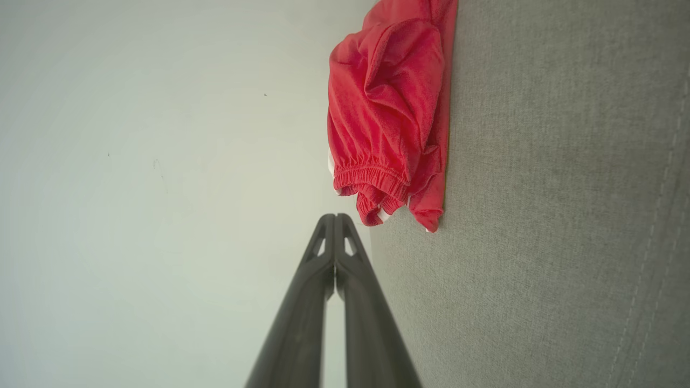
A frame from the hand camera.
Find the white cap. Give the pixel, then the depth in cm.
not in the image
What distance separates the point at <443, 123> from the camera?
18.1 centimeters
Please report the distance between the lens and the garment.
18.3 centimeters
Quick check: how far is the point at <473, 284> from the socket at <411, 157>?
not in the image
